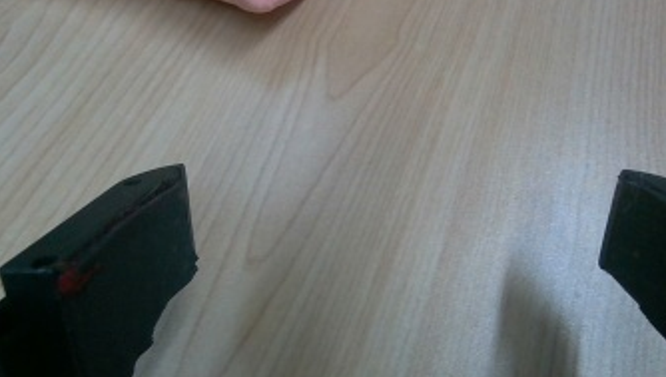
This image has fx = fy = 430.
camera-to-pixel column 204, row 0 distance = 167 mm.
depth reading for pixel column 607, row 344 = 102 mm.
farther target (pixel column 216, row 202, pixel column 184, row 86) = Pixel column 184, row 86.
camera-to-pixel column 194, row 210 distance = 126 mm.
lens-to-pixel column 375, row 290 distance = 112 mm.
